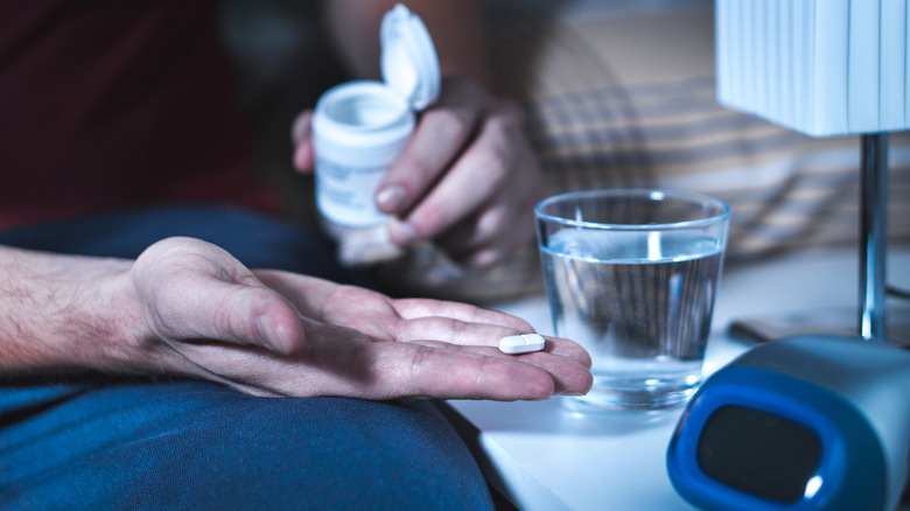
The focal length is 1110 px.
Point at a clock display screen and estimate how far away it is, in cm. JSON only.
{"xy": [758, 453], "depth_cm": 38.1}
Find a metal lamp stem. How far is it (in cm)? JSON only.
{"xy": [872, 236], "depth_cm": 50.1}
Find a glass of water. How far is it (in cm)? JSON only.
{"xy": [635, 287], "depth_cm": 45.4}
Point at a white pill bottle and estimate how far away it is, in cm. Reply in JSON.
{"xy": [371, 125], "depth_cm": 58.0}
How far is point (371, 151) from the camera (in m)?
0.561
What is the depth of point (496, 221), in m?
0.654
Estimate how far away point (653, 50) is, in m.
0.779
